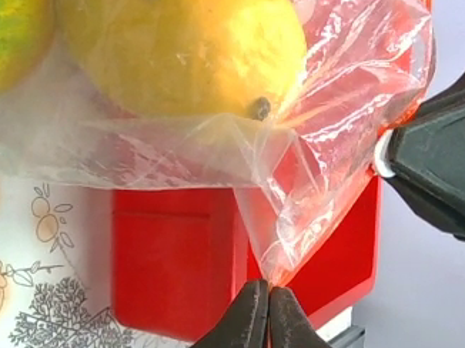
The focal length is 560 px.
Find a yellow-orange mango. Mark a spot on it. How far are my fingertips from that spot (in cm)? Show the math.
Where the fingertips would meet: pixel (267, 299), depth: about 14.9 cm
Yellow-orange mango: pixel (177, 20), depth: about 13.5 cm
Forward = object depth - fingertip depth = 13.5 - 14.9 = -1.4 cm
Right of the fingertips: about -2.2 cm
Down from the fingertips: about -6.9 cm
Straight-line distance = sqrt(forward^2 + right^2 + down^2) = sqrt((-1.4)^2 + (-2.2)^2 + (-6.9)^2) = 7.4 cm
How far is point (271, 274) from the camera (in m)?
0.14
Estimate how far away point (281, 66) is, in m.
0.14
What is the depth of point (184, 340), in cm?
26.2
